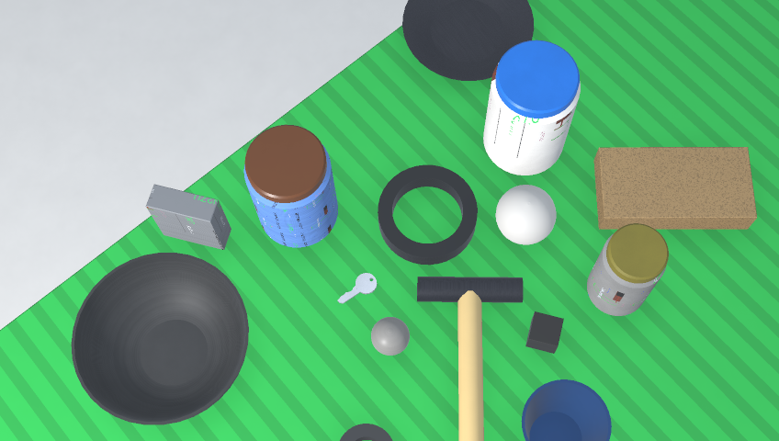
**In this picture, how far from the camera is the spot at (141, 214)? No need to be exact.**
Depth: 187 cm.

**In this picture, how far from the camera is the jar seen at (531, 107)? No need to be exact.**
Depth: 103 cm.

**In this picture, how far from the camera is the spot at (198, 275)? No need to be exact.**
Depth: 108 cm.

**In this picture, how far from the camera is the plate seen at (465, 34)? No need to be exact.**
Depth: 123 cm.

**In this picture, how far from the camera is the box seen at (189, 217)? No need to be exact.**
Depth: 106 cm.

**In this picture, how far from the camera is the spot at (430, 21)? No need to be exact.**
Depth: 123 cm.

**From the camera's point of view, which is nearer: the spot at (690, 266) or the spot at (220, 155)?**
The spot at (690, 266), I think.

